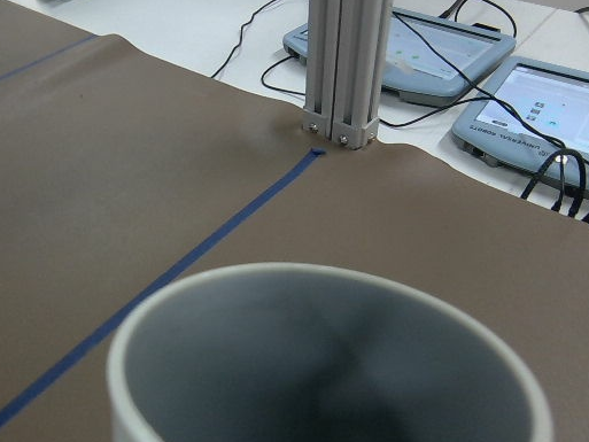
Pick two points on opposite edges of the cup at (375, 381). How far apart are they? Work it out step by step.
True span: about 8.7 cm
Edges: (108, 381), (535, 381)
Apparent span = 535 - 108 = 427 px
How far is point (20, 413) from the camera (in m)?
0.32
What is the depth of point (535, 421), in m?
0.10
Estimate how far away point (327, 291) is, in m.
0.15
